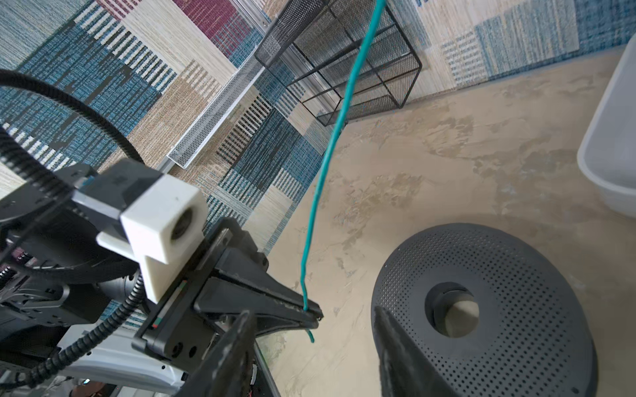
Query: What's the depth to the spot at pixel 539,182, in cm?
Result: 30.8
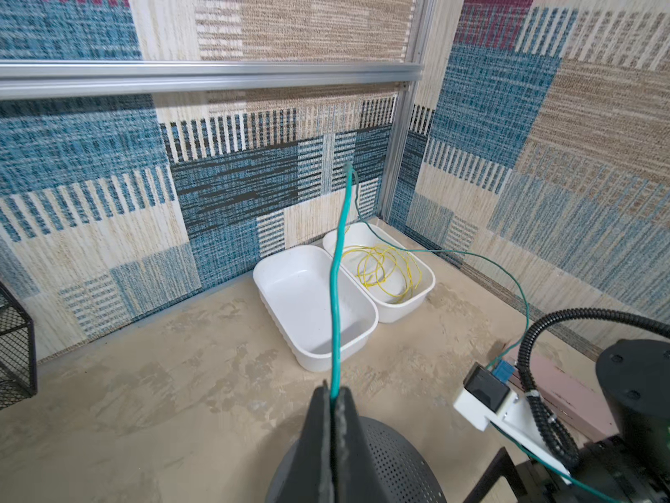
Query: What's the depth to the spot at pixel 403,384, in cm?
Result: 47.9
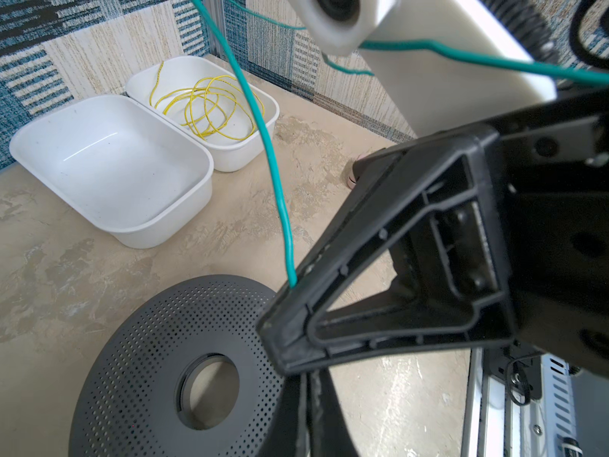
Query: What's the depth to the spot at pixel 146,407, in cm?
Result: 22.1
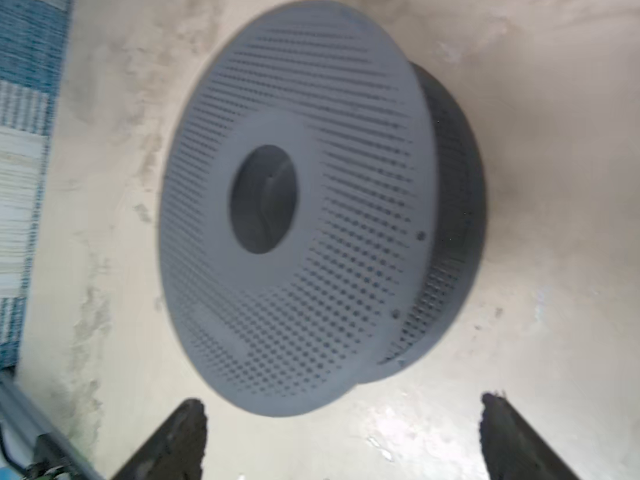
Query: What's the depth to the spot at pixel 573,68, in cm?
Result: 17.2
